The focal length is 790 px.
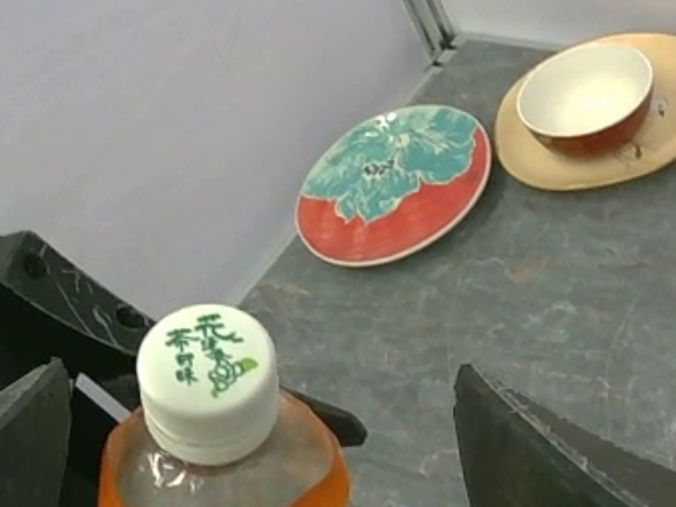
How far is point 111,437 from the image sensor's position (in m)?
0.21

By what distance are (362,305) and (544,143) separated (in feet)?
0.74

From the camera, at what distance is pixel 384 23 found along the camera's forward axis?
96.5 cm

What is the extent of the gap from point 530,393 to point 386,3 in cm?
53.2

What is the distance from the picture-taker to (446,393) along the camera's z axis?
67.1 centimetres

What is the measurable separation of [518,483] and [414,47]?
3.113ft

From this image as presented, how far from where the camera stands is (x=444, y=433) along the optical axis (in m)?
0.65

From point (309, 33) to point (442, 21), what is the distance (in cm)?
19.4

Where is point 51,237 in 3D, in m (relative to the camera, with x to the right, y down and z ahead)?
(-0.284, -0.016, 0.757)

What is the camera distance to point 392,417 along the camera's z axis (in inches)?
26.75

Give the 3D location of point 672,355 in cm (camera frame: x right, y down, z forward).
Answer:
(25.0, 7.7, 60.6)

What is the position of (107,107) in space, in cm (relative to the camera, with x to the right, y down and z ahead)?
(-22.6, -14.3, 75.6)

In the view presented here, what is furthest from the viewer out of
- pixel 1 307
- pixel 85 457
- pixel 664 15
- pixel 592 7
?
pixel 592 7

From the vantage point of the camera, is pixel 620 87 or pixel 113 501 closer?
pixel 113 501

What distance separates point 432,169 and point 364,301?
0.532 ft

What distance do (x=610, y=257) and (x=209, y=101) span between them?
16.91 inches

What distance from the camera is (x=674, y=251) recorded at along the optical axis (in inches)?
25.99

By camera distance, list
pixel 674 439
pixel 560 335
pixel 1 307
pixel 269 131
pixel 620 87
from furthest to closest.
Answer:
pixel 269 131 → pixel 620 87 → pixel 560 335 → pixel 674 439 → pixel 1 307

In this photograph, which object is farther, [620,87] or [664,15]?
[664,15]

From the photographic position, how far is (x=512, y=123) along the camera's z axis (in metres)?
0.80

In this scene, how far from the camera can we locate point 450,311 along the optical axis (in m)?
0.72

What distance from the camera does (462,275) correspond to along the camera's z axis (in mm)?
742

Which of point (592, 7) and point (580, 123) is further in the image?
point (592, 7)
